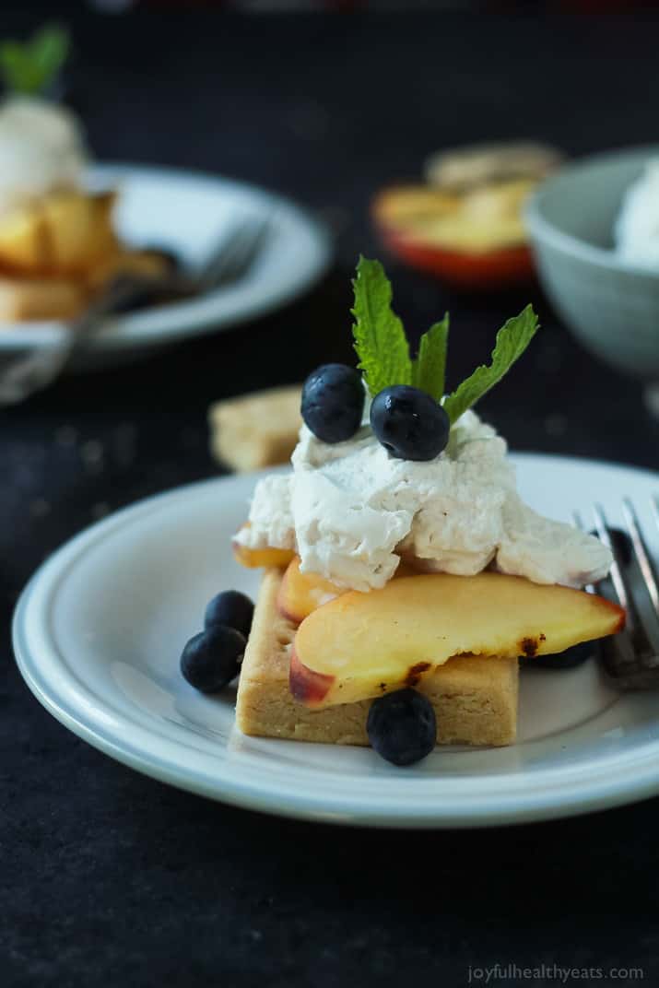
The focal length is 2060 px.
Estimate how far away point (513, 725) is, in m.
0.44
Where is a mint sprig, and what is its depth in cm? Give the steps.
Pixel: (433, 346)
Endpoints: (356, 323), (504, 373)
Size in the image = sqrt((504 - 356)**2 + (373 - 323)**2) = 156 px
Actual size ~ 3.6 cm
Depth = focal length * actual size / size in the image = 2060 * 3.6 / 156 = 47.5 cm
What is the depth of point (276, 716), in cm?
44.6
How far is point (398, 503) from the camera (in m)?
0.45
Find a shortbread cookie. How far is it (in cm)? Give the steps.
Pixel: (448, 689)
Endpoints: (241, 674), (515, 711)
Size in the image = sqrt((515 - 241)**2 + (711 - 674)**2) = 276 px
Actual size ~ 6.0 cm
Depth = focal length * actual size / size in the image = 2060 * 6.0 / 276 = 44.8 cm
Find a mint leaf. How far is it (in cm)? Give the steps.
Pixel: (379, 330)
Endpoints: (365, 257), (388, 386)
Size in the image = sqrt((388 - 365)**2 + (386 - 257)**2) = 131 px
Actual size ~ 3.0 cm
Depth = focal length * actual size / size in the image = 2060 * 3.0 / 131 = 47.2 cm
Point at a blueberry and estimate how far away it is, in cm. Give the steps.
Pixel: (333, 402)
Endpoints: (331, 441), (335, 364)
Size in the image = sqrt((335 - 331)**2 + (441 - 364)**2) = 77 px
Actual size ~ 1.8 cm
Depth = focal length * actual size / size in the image = 2060 * 1.8 / 77 = 48.2 cm
